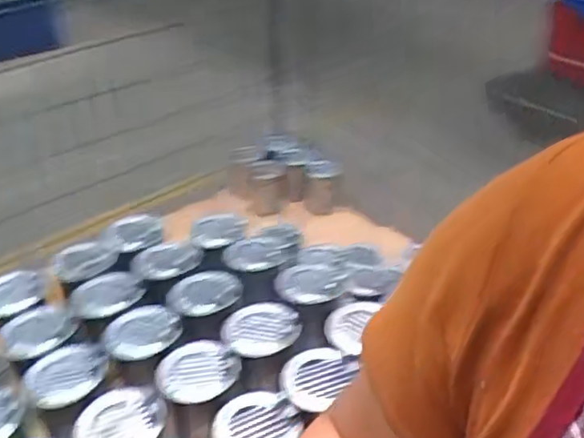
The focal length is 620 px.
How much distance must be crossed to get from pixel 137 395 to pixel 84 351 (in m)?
0.098

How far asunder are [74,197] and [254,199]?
1.449 feet

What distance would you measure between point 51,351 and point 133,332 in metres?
0.096

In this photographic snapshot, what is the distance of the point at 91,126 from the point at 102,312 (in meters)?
0.715

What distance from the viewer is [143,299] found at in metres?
0.822

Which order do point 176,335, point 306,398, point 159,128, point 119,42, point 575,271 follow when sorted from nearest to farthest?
point 575,271 → point 306,398 → point 176,335 → point 119,42 → point 159,128

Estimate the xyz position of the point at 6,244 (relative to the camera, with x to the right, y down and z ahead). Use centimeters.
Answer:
(-68.6, 6.2, 149.1)

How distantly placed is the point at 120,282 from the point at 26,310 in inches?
4.82

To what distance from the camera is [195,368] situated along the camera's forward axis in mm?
700

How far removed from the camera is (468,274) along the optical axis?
25.0cm

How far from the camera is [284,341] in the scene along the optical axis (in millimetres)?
727

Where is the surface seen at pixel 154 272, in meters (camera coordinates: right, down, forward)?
(-0.186, 0.073, 0.837)

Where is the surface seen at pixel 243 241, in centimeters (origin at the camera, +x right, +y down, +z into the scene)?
(-6.9, 3.2, 88.7)

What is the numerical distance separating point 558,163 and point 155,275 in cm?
66.4

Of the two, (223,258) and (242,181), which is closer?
(223,258)

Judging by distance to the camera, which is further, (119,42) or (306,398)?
(119,42)

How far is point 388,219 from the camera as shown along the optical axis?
1.541 m

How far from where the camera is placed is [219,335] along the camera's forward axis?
2.432 feet

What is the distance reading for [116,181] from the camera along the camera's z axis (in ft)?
5.191

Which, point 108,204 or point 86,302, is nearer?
point 86,302

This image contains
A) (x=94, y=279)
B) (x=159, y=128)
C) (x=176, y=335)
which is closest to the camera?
(x=176, y=335)

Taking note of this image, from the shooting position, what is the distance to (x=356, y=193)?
1547 millimetres

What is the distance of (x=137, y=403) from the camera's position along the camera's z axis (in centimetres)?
66.2
